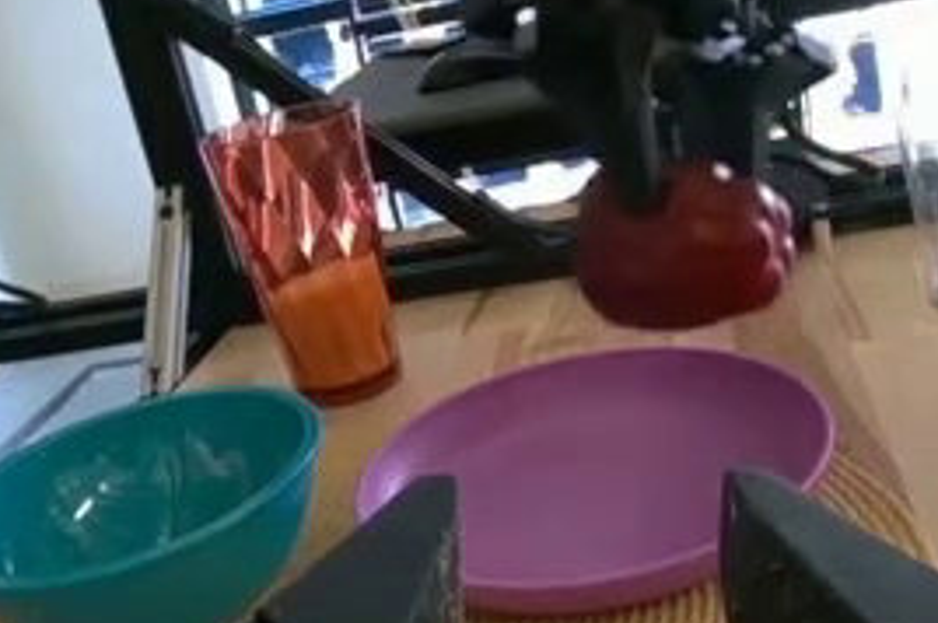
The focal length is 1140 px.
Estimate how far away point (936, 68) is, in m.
0.670
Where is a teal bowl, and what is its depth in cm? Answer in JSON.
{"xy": [71, 509], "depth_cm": 48.5}
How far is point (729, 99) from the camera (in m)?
0.487
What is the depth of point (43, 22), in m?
3.163
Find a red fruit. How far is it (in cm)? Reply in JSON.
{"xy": [680, 267], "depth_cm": 42.7}
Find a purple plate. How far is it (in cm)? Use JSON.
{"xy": [593, 442], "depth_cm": 51.6}
